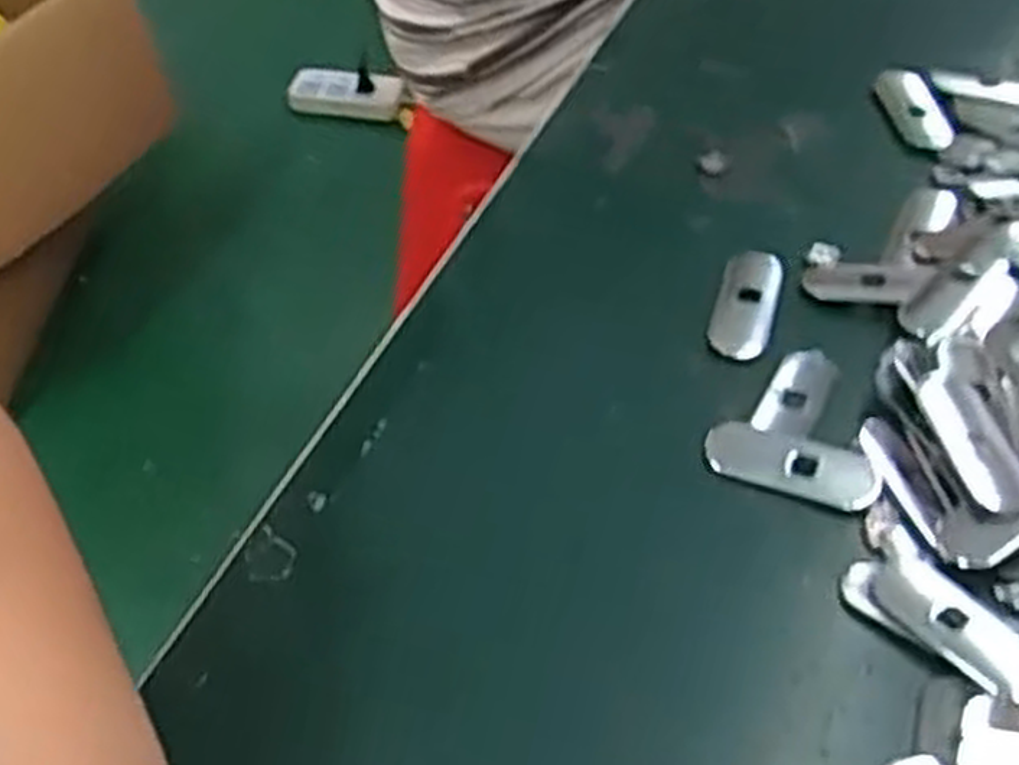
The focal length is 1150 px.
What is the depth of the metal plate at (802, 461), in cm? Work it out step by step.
Opposite edges: (704, 440), (880, 490)
Real size ~ 5.6 cm
Apparent size = sqrt((880 - 704)**2 + (490 - 440)**2) = 183 px
Distance = focal length * real size / apparent size = 1150 * 5.6 / 183 = 35.2 cm
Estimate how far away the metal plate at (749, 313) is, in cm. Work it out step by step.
Opposite edges: (761, 251), (732, 361)
Real size ~ 3.9 cm
Apparent size = sqrt((761 - 732)**2 + (361 - 251)**2) = 114 px
Distance = focal length * real size / apparent size = 1150 * 3.9 / 114 = 39.3 cm
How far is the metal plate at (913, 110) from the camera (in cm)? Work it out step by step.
Opposite edges: (887, 69), (939, 153)
Real size ~ 3.9 cm
Apparent size = sqrt((939 - 887)**2 + (153 - 69)**2) = 99 px
Distance = focal length * real size / apparent size = 1150 * 3.9 / 99 = 45.3 cm
